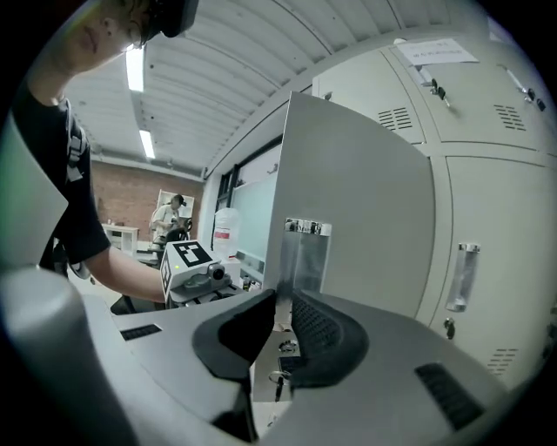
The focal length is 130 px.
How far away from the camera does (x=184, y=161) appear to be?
11.190 ft

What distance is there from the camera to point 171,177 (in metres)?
3.57

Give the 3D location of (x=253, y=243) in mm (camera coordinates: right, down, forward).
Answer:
(-419, 295, 1987)

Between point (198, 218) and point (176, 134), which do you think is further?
point (198, 218)

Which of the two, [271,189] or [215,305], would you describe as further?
[271,189]

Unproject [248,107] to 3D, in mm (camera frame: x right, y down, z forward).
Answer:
(-498, -1782, 1604)

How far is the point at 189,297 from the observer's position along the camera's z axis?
0.469 ft

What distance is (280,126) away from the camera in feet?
5.33

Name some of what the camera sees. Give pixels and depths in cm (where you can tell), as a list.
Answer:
- key [278,381]
- handle plate [305,253]: 11.2 cm

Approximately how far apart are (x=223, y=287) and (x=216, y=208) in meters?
3.92

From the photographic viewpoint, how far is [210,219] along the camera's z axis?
3.55 meters

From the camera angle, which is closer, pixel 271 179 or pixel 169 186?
pixel 271 179

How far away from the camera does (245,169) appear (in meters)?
2.66

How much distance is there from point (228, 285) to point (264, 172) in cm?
208.3

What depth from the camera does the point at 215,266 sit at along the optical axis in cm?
19.6

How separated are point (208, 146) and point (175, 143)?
88.4 centimetres

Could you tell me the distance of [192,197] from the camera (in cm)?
406.1

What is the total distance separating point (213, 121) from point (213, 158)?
1.54m
